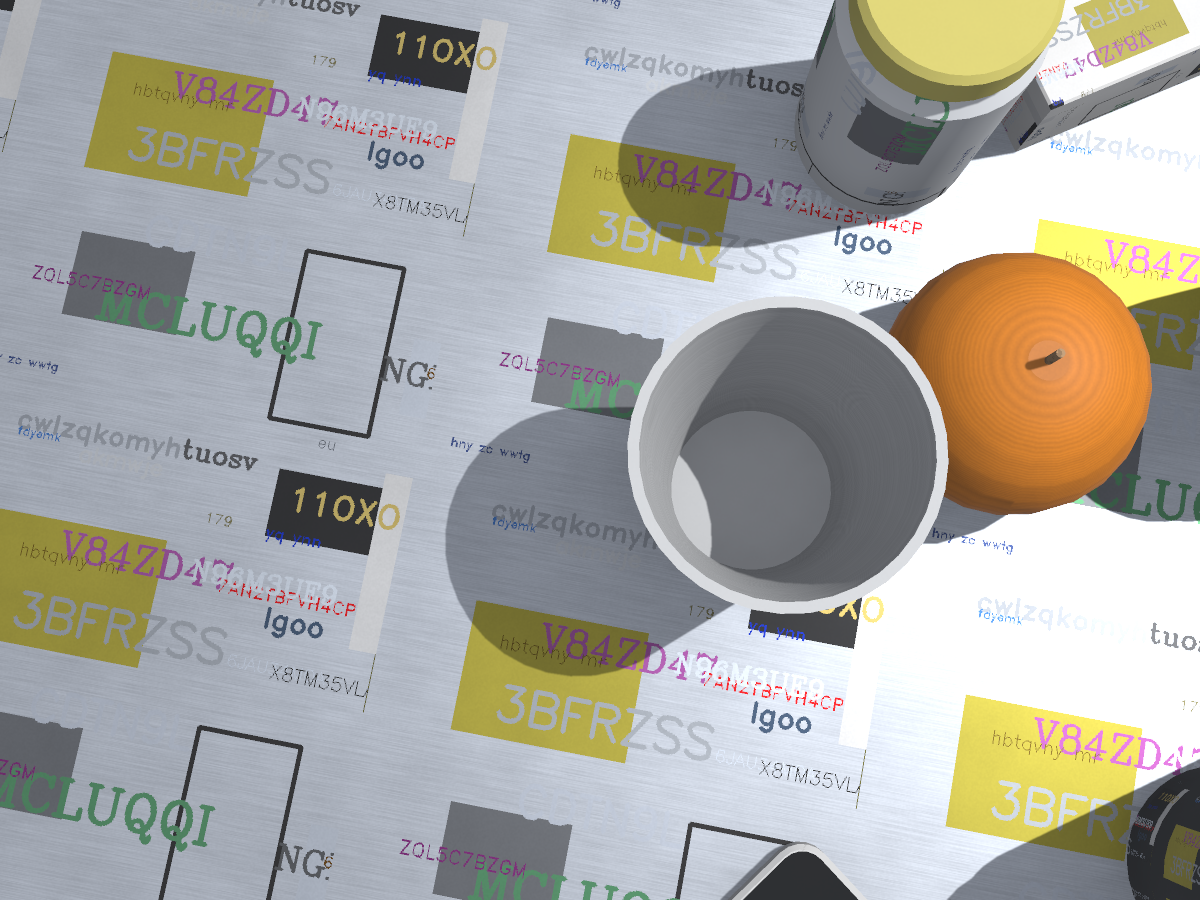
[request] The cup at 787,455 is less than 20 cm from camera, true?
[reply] Nope.
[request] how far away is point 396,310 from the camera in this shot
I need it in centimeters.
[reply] 46.0
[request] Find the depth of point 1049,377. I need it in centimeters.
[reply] 38.0
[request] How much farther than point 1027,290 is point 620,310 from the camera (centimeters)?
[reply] 7.1
